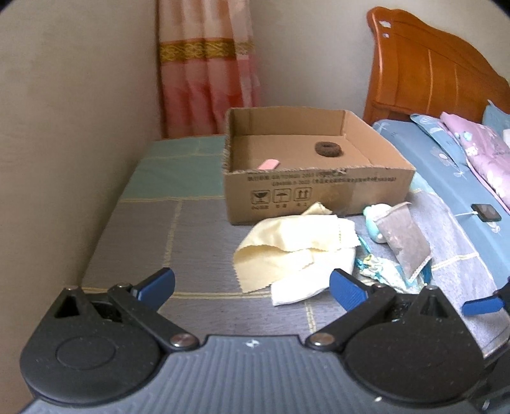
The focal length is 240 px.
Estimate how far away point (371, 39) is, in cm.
86.3
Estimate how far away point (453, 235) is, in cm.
27.0
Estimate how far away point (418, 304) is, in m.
0.067
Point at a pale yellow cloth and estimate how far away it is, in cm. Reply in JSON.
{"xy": [279, 247], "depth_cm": 24.6}
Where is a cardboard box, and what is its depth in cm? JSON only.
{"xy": [370, 173], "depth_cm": 25.9}
